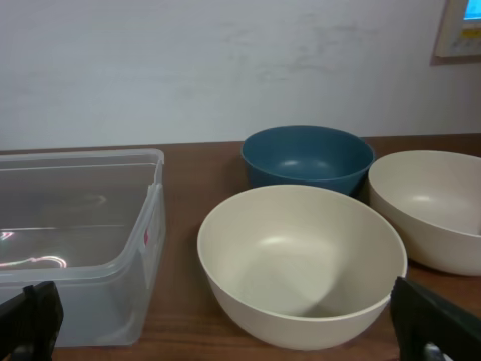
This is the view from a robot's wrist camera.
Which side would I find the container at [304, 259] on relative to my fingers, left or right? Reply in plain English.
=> Going by the photo, right.
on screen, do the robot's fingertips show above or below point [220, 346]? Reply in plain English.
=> The robot's fingertips appear above point [220, 346] in the photo.
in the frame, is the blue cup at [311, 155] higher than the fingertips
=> Yes.
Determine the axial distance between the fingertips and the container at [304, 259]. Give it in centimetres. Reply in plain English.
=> About 20 centimetres, forward only.
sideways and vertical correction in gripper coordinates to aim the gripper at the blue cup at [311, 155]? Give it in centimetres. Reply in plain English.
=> It's 14 centimetres right and 11 centimetres down.
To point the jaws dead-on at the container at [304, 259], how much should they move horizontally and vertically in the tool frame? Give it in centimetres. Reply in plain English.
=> Go 9 centimetres right and 15 centimetres down.
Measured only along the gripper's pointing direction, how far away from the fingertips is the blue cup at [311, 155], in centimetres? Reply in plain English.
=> Something like 40 centimetres.
